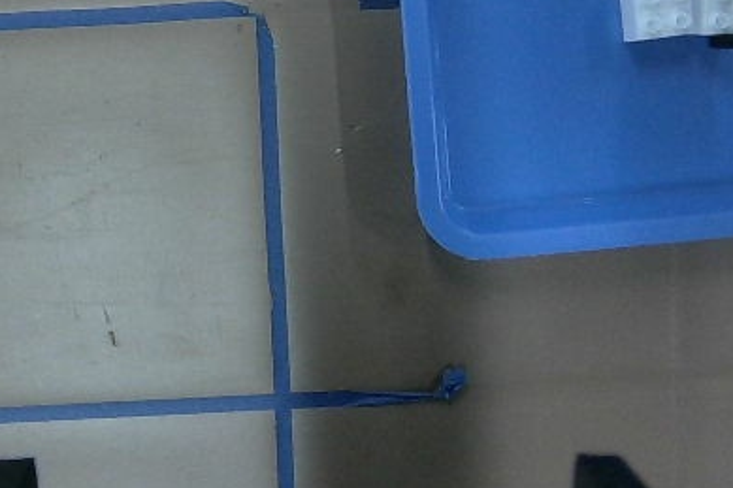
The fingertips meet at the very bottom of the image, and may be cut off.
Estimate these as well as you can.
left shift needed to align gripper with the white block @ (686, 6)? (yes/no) No.
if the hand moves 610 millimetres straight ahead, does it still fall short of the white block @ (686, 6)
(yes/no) No.
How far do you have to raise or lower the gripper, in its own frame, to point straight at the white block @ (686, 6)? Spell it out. Up by one hundred four millimetres.
